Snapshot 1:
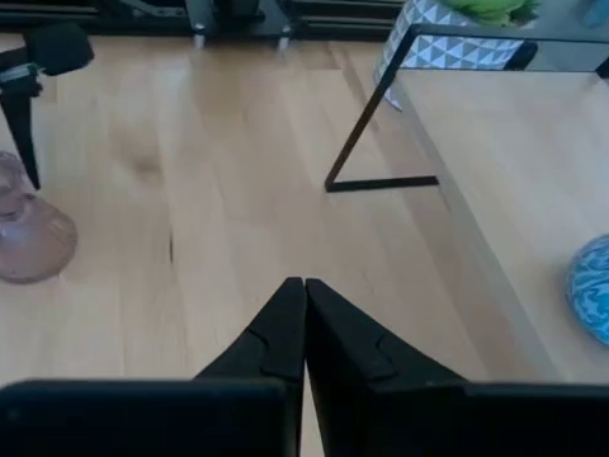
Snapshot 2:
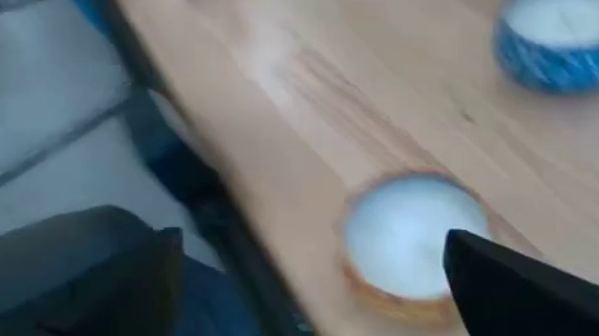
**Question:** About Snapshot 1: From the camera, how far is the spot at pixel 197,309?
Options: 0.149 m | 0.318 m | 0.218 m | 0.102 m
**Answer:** 0.318 m

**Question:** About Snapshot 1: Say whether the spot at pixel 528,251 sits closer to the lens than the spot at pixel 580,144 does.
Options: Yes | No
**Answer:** Yes

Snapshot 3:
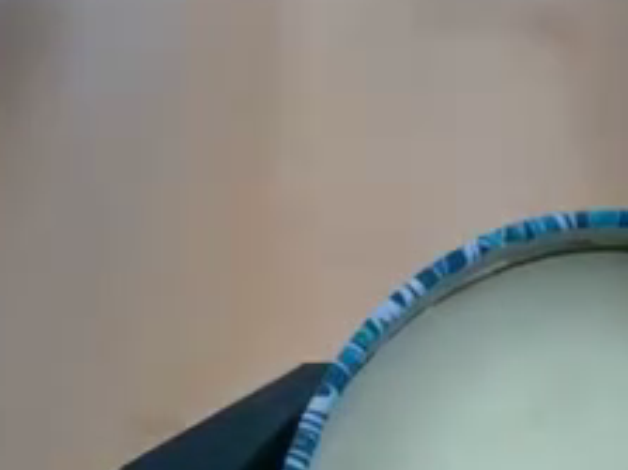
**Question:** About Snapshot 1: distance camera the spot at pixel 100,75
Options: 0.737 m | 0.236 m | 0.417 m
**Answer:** 0.417 m

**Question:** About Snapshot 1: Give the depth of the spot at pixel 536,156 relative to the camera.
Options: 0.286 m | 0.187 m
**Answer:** 0.286 m

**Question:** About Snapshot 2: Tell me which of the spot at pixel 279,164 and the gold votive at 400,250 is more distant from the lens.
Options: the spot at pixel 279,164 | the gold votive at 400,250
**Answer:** the spot at pixel 279,164

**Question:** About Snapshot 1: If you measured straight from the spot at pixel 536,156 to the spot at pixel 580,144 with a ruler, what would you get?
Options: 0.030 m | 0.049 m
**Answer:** 0.049 m

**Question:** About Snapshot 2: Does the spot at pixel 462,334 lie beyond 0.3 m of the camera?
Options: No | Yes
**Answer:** No

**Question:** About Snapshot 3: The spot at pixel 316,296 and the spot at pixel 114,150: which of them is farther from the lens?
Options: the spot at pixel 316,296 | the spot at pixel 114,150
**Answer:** the spot at pixel 114,150

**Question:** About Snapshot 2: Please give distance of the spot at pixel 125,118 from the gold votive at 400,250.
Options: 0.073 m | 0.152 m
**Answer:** 0.152 m

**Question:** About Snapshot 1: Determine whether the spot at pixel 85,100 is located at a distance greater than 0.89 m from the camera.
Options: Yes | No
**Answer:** No

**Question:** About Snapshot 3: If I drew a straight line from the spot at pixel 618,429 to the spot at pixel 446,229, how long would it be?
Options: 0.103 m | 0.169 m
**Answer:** 0.169 m

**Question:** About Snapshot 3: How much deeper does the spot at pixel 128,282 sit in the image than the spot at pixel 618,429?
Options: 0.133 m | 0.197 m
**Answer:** 0.197 m

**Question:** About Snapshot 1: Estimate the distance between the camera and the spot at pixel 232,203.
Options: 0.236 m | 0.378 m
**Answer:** 0.378 m

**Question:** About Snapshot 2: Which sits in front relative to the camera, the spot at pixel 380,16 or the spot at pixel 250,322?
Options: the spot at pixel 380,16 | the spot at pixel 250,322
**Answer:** the spot at pixel 250,322

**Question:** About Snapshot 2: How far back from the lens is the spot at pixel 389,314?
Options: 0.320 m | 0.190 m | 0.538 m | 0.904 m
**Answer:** 0.190 m

